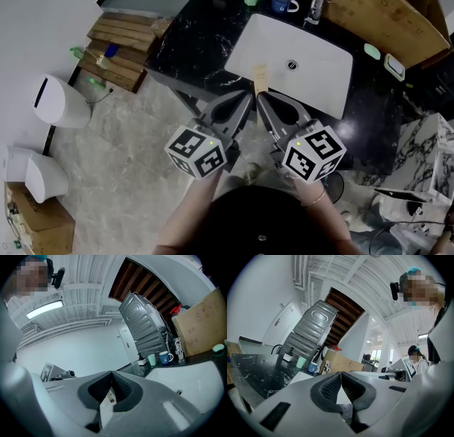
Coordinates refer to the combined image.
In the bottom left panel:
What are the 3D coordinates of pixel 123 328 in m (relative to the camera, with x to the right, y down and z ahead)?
(0.603, -0.905, 2.925)

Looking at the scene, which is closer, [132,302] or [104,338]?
[132,302]

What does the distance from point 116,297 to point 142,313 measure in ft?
4.286

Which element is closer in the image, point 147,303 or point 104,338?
point 147,303

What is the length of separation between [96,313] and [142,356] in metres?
2.275

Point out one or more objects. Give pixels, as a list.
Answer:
- pale strip (109, 398)

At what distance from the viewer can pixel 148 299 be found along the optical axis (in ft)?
3.896

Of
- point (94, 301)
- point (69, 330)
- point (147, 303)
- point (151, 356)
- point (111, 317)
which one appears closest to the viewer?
point (151, 356)

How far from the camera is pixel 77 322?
1.647m

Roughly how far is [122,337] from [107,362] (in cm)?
145.0

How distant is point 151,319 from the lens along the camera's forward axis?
0.594 m

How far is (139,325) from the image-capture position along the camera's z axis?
2.556 ft

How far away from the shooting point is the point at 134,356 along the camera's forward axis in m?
2.593

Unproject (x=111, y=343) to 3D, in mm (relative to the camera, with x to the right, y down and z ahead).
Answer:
(-30, -66, 2408)

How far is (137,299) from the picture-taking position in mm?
651

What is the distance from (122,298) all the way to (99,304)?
76.2cm

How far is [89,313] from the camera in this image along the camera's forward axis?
1.915 meters

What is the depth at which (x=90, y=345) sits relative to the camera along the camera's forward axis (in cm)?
205.5
